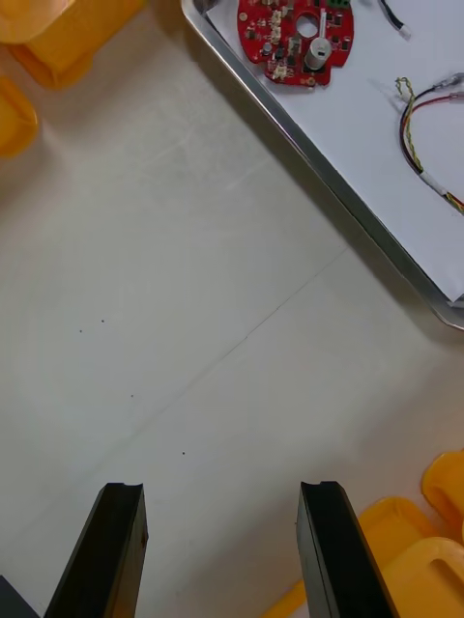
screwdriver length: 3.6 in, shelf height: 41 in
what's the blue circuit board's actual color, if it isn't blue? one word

red

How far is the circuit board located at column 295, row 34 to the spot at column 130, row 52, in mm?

128 mm.

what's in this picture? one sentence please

a gripper's two dark fingers over a pale surface, with a metal-edged tray holding a red circuit board and some wires at the top right, and yellow-orange plastic bins in two of the corners.

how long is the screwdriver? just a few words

3.6 in

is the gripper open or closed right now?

it's open

